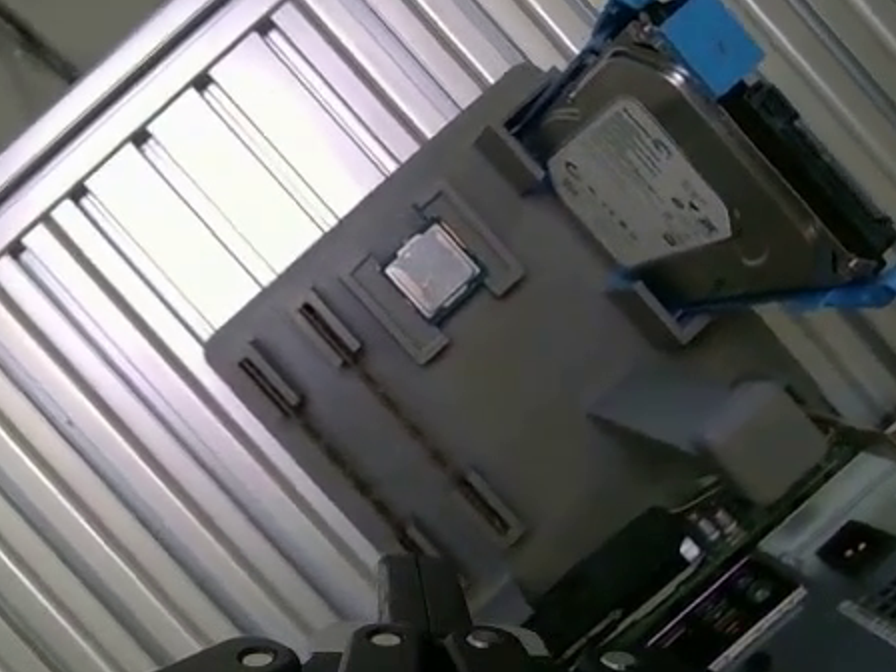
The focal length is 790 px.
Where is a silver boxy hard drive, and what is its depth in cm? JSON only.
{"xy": [661, 199], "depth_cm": 28.1}
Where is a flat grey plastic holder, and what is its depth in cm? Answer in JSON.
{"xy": [523, 407], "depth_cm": 36.8}
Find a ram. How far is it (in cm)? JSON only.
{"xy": [691, 571], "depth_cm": 29.6}
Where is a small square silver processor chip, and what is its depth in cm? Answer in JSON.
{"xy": [427, 269], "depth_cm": 35.6}
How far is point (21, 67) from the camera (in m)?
1.069
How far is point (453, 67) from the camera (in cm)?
37.2
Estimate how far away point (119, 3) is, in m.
1.092
